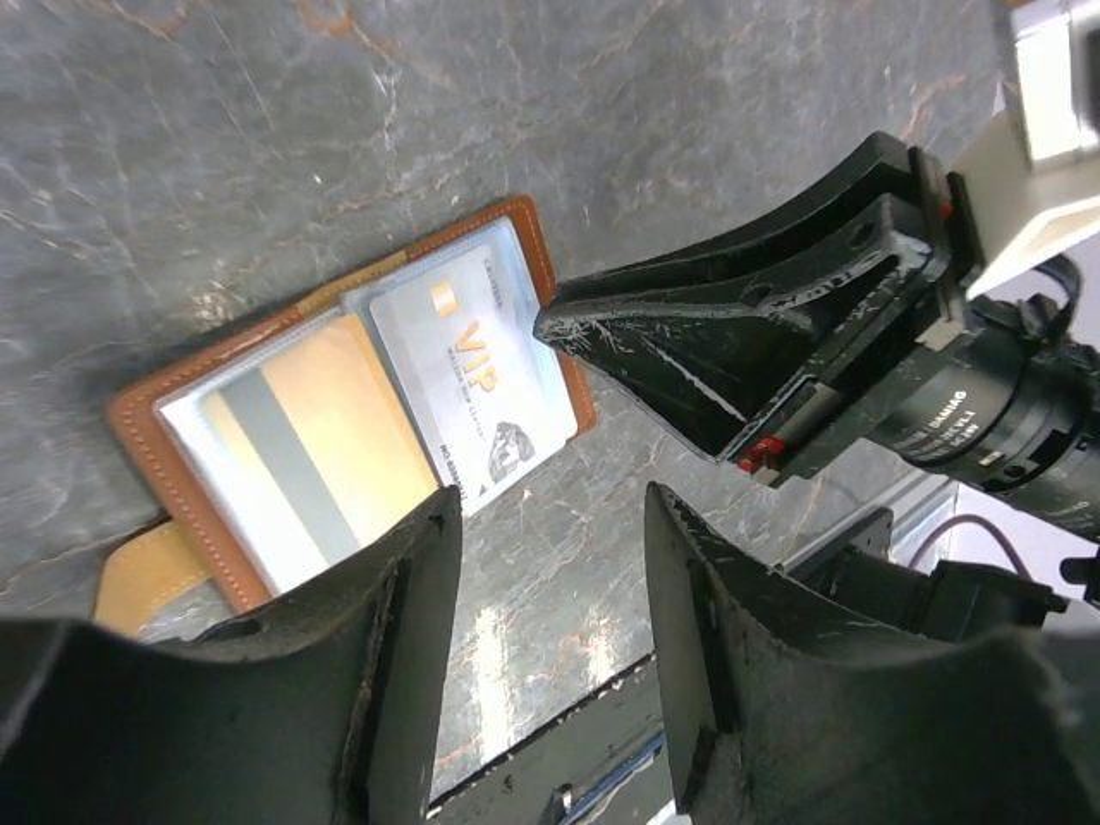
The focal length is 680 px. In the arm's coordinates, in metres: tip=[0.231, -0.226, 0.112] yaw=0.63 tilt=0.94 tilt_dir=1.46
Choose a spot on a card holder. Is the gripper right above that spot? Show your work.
Card holder: pixel (143, 425)
Where the gripper would land: (353, 428)
Error right in the picture ≈ -0.058 m
Error up in the picture ≈ 0.010 m
Picture right, in the arm's axes = (cos(yaw), sin(yaw)) = (cos(0.63), sin(0.63)) = (0.808, 0.589)
Picture up, in the arm's axes = (-sin(yaw), cos(yaw)) = (-0.589, 0.808)
Move = error right × picture right + error up × picture up = -0.058 × (0.808, 0.589) + 0.010 × (-0.589, 0.808) = (-0.053, -0.026) m
New position = tip + move = (0.231, -0.226) + (-0.053, -0.026) = (0.178, -0.252) m
Length of the move = √((-0.053)² + (-0.026)²) = 0.059 m
Lined up (within 0.02 m)? 0.059 ≥ 0.02, so no
